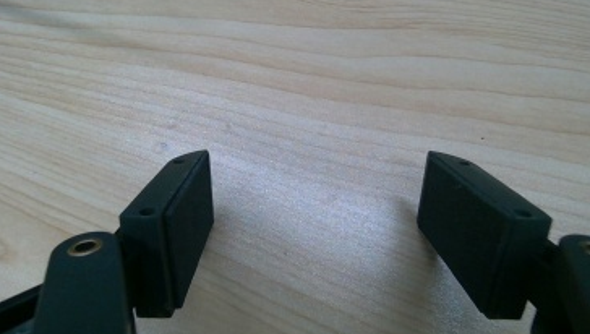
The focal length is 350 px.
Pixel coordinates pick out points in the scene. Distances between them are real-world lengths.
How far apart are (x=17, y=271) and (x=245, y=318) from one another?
67 millimetres

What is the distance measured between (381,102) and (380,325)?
0.245 feet

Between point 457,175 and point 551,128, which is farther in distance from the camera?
point 551,128

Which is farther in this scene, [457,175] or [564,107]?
[564,107]

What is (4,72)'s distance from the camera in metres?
0.133

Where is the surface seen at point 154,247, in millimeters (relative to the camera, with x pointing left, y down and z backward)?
(26, 15, -64)

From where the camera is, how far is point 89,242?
0.063 meters

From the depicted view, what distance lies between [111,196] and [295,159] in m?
0.060

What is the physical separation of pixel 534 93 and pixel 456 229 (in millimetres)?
88

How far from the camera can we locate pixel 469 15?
0.152 m

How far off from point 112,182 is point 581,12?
202 mm

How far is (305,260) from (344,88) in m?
0.065

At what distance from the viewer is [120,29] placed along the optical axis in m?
0.144

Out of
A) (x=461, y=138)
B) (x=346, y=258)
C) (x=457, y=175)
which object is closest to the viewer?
(x=457, y=175)

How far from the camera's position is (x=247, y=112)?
0.413 feet

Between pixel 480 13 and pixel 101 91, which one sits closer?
pixel 101 91

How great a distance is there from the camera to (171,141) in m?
0.120

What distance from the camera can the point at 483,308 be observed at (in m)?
0.068

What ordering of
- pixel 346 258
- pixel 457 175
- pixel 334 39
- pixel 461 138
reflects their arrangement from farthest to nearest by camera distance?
pixel 334 39, pixel 461 138, pixel 346 258, pixel 457 175

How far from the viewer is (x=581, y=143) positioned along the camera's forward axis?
12.3 cm

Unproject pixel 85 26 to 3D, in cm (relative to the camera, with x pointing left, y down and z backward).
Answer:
(8.8, -5.9, -14.5)

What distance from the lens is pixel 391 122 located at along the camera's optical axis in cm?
12.5

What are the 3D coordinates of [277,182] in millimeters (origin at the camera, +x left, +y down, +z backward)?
(5, 5, -113)
